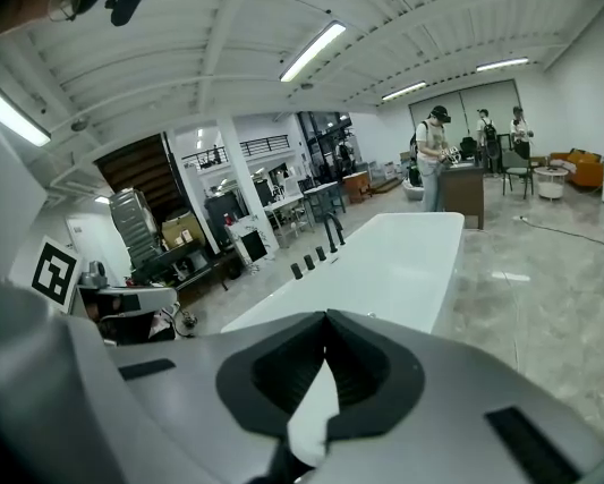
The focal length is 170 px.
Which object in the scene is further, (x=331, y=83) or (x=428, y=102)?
(x=428, y=102)

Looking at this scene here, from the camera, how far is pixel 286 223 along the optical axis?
346.2cm

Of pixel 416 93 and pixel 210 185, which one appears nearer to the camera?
pixel 416 93

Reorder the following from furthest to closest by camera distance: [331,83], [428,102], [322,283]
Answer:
[428,102]
[331,83]
[322,283]

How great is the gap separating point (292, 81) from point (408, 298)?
3.67 m

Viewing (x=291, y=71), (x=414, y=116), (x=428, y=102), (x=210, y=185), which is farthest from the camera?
(x=210, y=185)

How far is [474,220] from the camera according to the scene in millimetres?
1511

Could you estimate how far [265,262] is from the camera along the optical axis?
270.0 cm

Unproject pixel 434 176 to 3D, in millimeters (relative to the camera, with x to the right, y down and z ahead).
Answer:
(1605, -794, 1626)

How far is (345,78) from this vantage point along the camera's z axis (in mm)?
2544

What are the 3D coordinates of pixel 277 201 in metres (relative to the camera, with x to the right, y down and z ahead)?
(-0.500, -0.797, 3.326)

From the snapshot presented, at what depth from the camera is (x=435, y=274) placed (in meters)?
1.05

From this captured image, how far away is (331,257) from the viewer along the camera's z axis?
106.6 cm

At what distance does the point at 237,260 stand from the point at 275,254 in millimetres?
652

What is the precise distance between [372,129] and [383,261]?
5.45 m

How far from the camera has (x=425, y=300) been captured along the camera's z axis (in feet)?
3.09

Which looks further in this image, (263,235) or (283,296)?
(263,235)

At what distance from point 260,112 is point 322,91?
151.3 cm

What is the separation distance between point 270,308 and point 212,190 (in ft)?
27.89

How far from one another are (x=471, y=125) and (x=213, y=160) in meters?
10.21

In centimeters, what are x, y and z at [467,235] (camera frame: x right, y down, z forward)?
(182.4, -4.2, 139.2)

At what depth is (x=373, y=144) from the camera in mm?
4992

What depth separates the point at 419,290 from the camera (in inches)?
40.74
